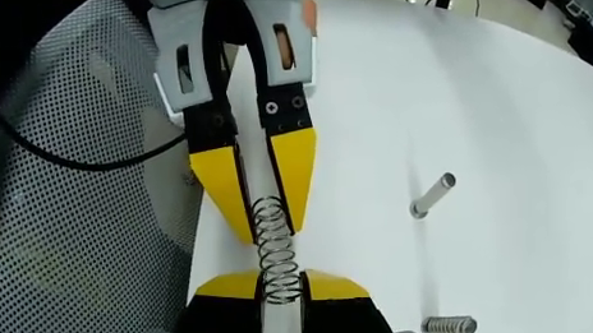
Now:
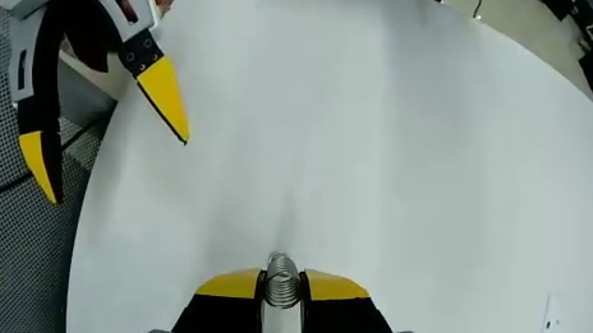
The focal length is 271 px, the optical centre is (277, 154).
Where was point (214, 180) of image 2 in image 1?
[342, 154]
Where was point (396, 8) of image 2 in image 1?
[419, 19]
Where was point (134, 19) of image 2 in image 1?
moved
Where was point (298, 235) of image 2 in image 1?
[423, 185]
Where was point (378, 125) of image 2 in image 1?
[446, 100]
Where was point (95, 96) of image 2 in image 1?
hidden
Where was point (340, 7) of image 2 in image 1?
[383, 23]
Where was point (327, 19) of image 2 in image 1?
[379, 33]
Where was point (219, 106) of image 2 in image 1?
[324, 99]
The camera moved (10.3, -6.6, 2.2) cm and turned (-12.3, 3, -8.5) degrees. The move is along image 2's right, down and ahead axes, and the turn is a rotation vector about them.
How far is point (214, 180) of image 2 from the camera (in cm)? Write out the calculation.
Match in image 1: (342, 154)
Lens distortion: small
Corrected for the turn = (342, 154) rotated by (12.3, -3, 8.5) degrees = (332, 104)
Disparity in x = 332 − 214 = 118 px
Pixels from centre = 332 − 277 = 55 px
Depth = (focal length × move right − pixels from centre × move ahead) ÷ disparity = (271 × 10.3 − 55 × 2.2) ÷ 118 = (2791.3 − 121) ÷ 118 = 2670.3 ÷ 118 = 22.6 cm
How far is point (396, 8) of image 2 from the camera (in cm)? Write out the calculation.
Match in image 1: (419, 19)
Lens distortion: too large to triangulate
Estimated depth ≈ 31.5 cm
